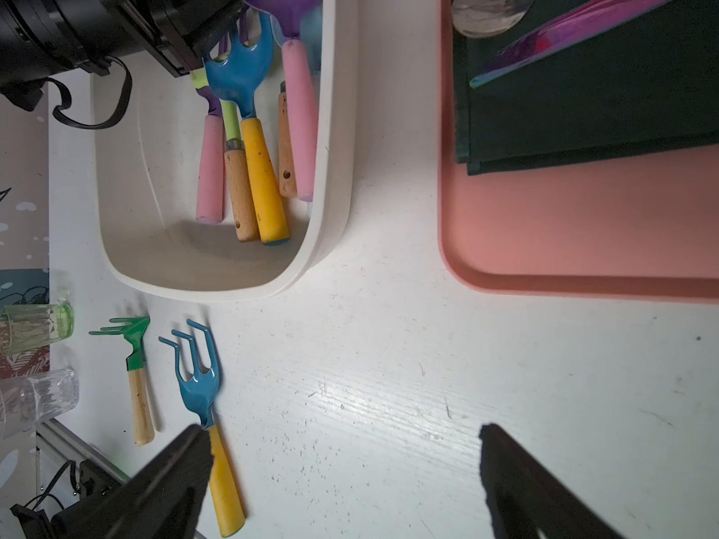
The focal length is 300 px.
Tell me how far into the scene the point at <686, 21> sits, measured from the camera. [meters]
0.16 m.
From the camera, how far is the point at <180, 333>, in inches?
13 in.
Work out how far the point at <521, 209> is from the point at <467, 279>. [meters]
0.05 m.
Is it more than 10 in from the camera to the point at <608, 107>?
No.
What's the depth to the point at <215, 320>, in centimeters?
33 cm.
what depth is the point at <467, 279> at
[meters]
0.21 m.
